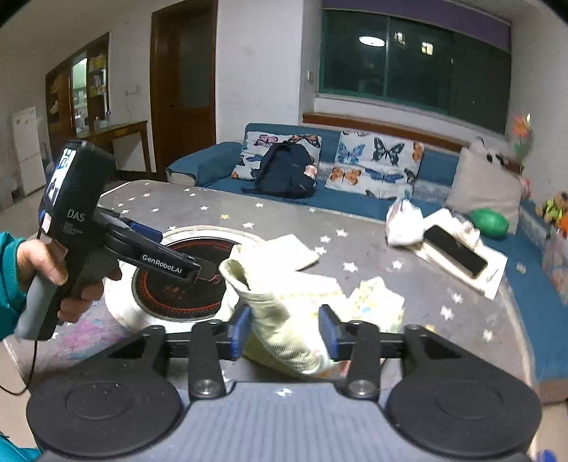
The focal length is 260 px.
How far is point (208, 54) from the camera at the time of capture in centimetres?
205.1

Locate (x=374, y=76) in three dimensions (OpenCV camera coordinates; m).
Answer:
(0.912, -1.693, 2.132)

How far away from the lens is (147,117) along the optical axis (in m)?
2.381

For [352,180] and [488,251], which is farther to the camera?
[352,180]

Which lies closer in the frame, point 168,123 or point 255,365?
point 255,365

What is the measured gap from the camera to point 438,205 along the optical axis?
5.331ft

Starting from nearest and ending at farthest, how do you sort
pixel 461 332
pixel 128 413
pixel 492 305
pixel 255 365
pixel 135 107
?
pixel 128 413 → pixel 255 365 → pixel 461 332 → pixel 492 305 → pixel 135 107

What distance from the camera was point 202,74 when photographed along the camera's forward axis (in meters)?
2.170

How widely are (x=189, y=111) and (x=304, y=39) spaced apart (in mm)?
1392

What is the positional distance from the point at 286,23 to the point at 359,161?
1295 mm

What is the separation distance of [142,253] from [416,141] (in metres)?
2.214

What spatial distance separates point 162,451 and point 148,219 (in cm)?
67.2

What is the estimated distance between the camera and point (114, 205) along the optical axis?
0.687m

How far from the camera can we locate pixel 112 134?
82.42 inches

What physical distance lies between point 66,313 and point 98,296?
1.60 inches

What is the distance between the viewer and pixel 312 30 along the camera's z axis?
1.768 metres

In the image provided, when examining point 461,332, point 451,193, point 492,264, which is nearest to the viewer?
point 461,332

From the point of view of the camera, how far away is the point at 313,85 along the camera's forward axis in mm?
2197

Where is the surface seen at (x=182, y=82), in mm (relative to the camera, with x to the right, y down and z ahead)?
(-1081, -1750, 2289)

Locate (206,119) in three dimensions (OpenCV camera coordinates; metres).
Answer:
(-0.778, -1.275, 2.373)

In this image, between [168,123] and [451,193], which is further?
[168,123]

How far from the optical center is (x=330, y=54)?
2.149 meters

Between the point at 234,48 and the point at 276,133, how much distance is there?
0.913m
